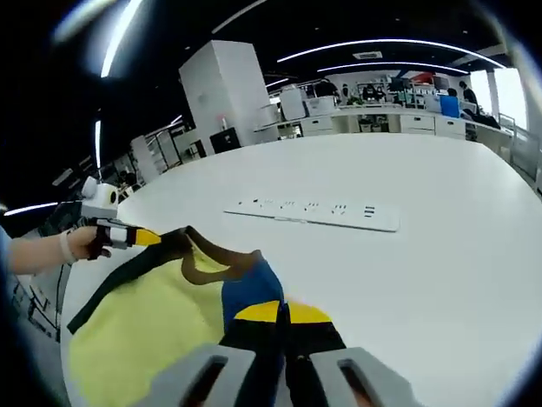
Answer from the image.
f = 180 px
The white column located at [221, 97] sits 2.32 metres from the camera.
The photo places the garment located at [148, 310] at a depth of 0.16 metres.
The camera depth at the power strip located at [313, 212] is 0.26 metres.
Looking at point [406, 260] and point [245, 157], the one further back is point [245, 157].
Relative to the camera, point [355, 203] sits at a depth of 0.25 metres.
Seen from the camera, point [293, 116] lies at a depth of 2.12 metres.
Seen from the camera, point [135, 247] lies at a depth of 0.34 metres.
